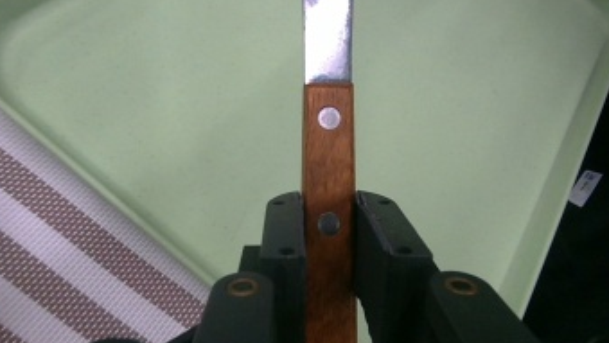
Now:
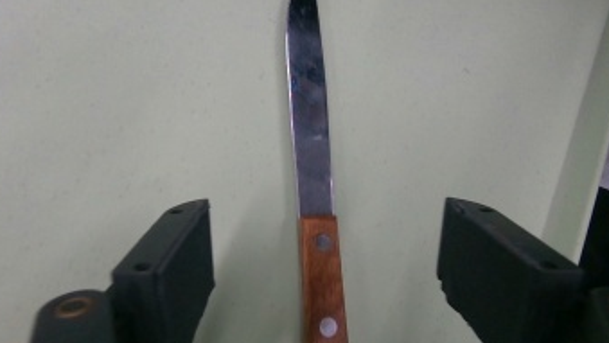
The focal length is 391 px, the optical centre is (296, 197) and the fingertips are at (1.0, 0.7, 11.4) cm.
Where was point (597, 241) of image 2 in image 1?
[567, 238]
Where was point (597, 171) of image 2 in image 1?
[567, 188]
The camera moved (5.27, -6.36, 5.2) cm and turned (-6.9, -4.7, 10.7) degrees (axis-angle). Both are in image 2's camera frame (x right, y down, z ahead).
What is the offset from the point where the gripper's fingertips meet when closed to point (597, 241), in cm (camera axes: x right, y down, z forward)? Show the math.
Same point in image 1: (567, 238)
Lens distortion: small
With the camera's turn undone = (567, 238) rotated by (6.9, 4.7, -10.7) degrees = (617, 135)
Disparity in y = 135 - 241 = -106 px
Pixels from centre = 135 - 197 = -62 px
Depth = (focal length * move down - pixels from centre * move ahead) / disparity = (391 * (-6.36) - (-62) * 5.2) / (-106) = (-2486.76 - (-322.4)) / (-106) = -2164.36 / (-106) = 20.4 cm
Right of the camera = (x - centre x) * depth / focal length = (597 - 296) * 20.4 / 391 = 15.7 cm
Down from the camera = (y - centre y) * depth / focal length = (241 - 197) * 20.4 / 391 = 2.3 cm
Offset = (right, down, depth) - fingertips = (15.7, 2.3, 20.4) - (1.0, 0.7, 11.4) = (14.7, 1.6, 9.0) cm
Is that point where the fingertips would close? no
